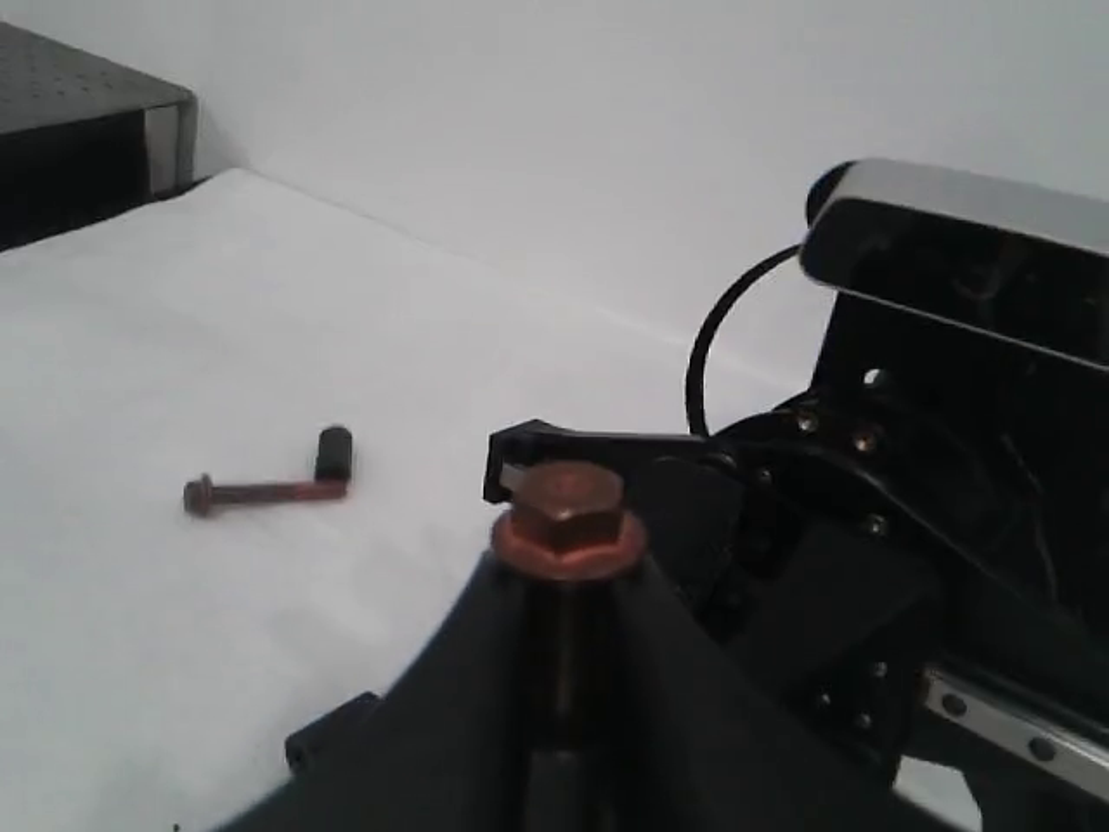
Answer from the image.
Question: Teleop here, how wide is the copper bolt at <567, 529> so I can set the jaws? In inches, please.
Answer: Looks like 0.7 in.

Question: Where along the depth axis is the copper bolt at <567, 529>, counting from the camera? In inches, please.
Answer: Maybe 4.2 in.

